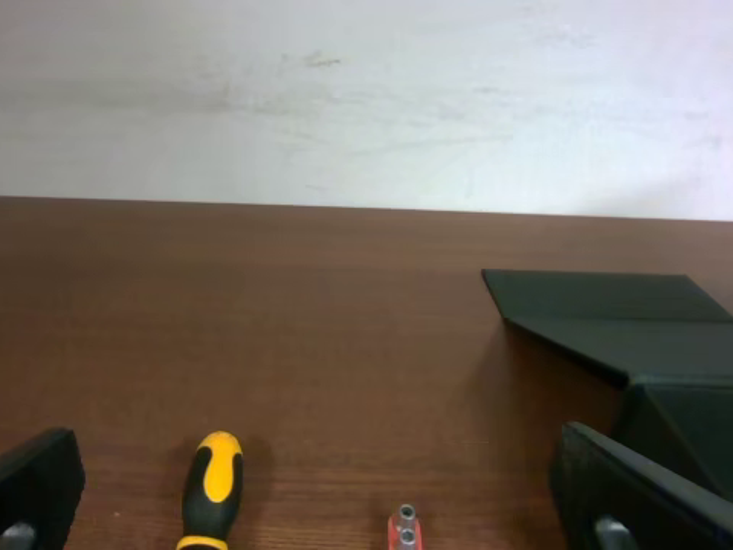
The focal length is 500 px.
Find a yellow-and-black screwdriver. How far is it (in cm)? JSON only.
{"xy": [214, 482], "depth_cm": 24.8}
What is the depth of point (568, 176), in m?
0.59
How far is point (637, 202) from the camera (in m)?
0.61
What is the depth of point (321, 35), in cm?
53.1
